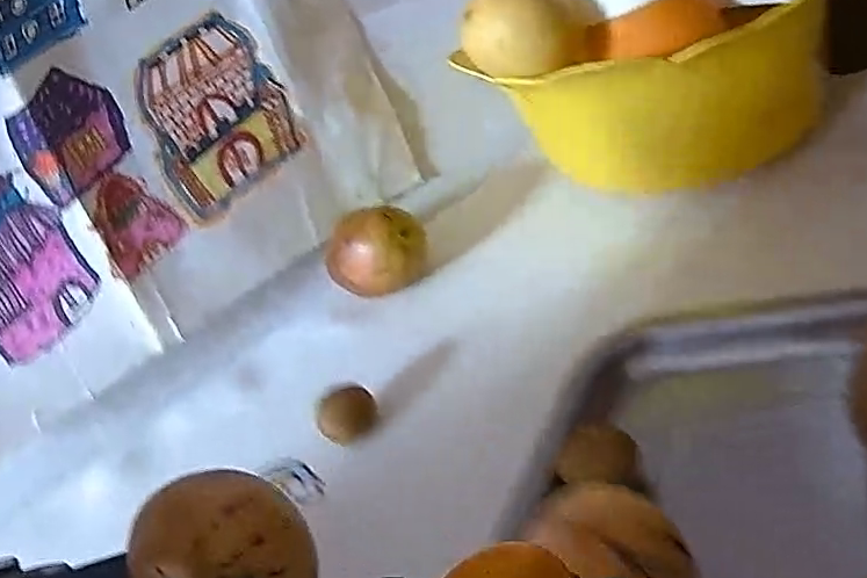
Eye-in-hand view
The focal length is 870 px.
With respect to the brown round fruit located at (376, 250), the yellow bowl located at (705, 114) is positioned to the right in the frame.
The answer for where the brown round fruit located at (376, 250) is vertically in the image relative to the yellow bowl located at (705, 114) is down.
